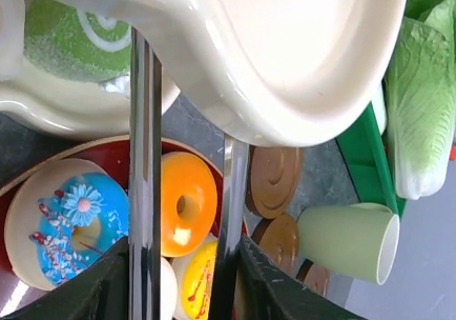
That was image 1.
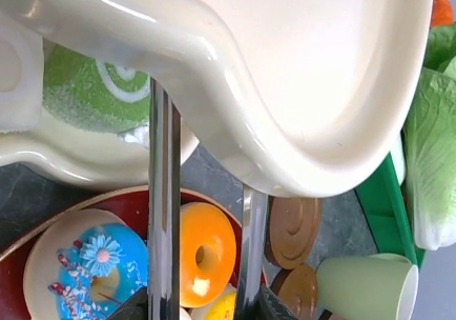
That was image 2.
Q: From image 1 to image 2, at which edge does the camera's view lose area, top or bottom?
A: Bottom
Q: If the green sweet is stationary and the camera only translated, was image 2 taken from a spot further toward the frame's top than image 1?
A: Yes
